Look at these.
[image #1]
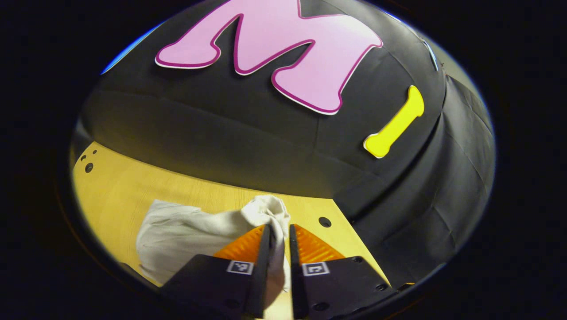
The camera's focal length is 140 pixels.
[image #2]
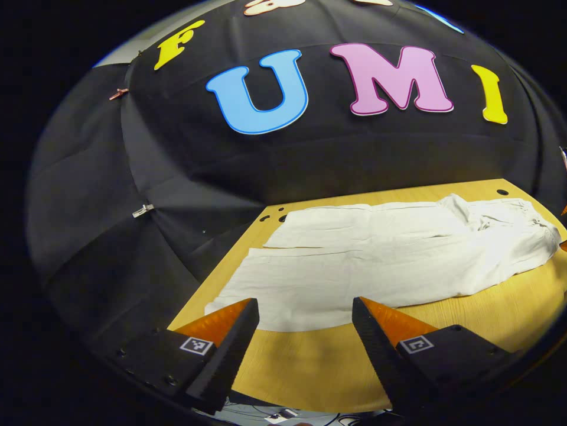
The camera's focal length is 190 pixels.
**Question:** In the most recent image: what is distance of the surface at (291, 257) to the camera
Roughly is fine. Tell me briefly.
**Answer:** Its depth is about 473 millimetres.

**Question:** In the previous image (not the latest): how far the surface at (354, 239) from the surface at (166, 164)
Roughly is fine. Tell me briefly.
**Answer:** About 683 millimetres.

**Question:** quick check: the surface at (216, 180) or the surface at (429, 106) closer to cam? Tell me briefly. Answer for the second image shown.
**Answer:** The surface at (429, 106) is nearer the lens.

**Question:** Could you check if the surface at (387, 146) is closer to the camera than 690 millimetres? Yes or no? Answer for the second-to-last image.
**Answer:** Yes.

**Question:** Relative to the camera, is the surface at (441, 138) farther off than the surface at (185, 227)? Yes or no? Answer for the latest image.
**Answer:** No.

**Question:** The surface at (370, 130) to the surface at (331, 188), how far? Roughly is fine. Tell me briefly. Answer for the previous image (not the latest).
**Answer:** It comes to 273 millimetres.

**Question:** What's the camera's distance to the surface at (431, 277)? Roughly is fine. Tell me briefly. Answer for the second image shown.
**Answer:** Estimated at 242 millimetres.

